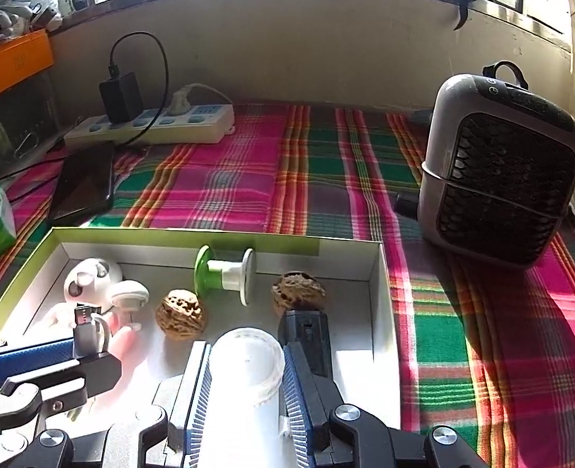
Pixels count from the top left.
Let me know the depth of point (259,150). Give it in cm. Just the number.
35.6
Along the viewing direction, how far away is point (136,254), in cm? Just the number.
21.3
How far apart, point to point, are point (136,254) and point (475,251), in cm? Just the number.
24.7
